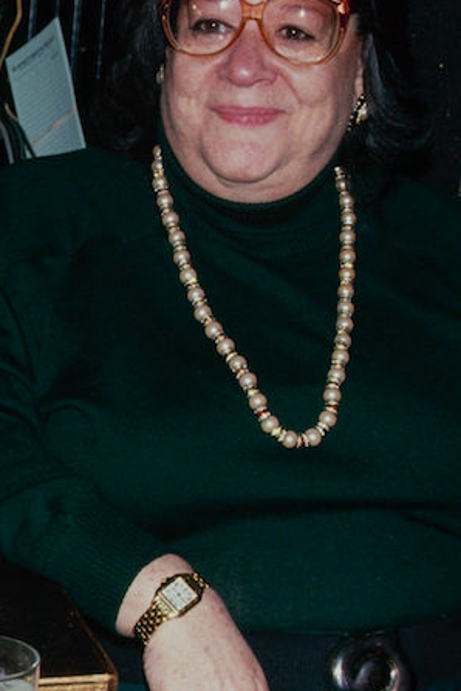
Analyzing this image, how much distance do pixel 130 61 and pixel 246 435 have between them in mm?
595

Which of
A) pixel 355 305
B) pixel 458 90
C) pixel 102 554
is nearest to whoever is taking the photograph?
pixel 102 554

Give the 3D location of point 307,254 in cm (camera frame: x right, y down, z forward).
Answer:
(10, -11, 162)

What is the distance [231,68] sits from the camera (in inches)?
61.4

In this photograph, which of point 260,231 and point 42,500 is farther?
point 260,231

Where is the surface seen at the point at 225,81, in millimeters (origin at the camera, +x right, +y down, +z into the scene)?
(-7, -314, 1561)

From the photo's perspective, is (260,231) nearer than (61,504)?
No

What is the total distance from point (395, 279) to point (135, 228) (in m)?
0.33

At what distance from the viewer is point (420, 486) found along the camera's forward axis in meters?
1.45

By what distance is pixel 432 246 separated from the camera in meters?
1.66

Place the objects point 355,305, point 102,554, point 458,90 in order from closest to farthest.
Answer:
point 102,554 < point 355,305 < point 458,90

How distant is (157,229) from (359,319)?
270 mm

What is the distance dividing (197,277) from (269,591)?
0.41 metres

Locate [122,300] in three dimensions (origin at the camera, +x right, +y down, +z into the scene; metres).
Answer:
(-0.12, -0.05, 1.50)

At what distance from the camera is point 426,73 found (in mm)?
2405

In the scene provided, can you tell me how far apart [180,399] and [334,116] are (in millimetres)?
449

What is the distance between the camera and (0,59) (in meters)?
2.63

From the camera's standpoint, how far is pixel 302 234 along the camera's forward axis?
5.33 ft

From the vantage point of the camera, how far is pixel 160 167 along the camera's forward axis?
165 centimetres

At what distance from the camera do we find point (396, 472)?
4.75 ft

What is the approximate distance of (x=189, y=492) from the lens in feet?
4.56

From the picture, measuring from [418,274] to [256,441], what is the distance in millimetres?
344

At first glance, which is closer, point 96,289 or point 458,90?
point 96,289
